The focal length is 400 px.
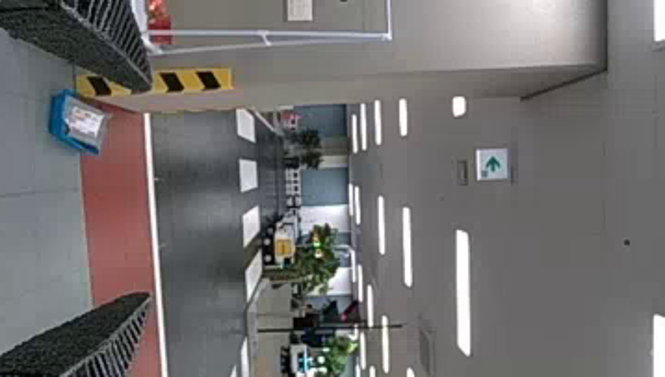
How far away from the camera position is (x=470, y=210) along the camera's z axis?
3.928 metres

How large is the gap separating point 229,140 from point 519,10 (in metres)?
4.514

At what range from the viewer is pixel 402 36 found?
203.1 centimetres

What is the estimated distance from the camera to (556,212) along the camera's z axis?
256.8 centimetres

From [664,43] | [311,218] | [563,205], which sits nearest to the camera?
[664,43]

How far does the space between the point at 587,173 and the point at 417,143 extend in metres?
3.556

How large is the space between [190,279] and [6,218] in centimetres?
240.2

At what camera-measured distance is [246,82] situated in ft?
6.699

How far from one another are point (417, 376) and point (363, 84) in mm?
5225

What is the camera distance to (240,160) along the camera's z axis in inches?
262.37

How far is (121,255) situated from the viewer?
2.400m

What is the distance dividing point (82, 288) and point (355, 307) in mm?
5338

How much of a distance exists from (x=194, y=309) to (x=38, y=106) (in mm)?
2606

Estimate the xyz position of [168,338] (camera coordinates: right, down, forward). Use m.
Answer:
(-1.307, 1.197, 3.105)

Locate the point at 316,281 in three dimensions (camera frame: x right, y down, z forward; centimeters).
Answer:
(-36.5, 208.5, 900.8)

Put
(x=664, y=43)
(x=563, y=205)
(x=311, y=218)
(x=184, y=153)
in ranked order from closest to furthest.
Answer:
(x=664, y=43) → (x=563, y=205) → (x=184, y=153) → (x=311, y=218)

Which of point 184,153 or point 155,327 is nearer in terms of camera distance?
point 155,327

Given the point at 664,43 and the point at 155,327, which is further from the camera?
the point at 155,327

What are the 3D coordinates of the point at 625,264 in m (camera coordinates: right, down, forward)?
(1.421, 0.372, 2.017)

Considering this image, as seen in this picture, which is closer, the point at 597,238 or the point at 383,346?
the point at 597,238

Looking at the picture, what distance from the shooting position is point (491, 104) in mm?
3405

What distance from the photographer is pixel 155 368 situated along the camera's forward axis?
2807 mm

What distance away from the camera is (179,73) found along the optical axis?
199.2cm
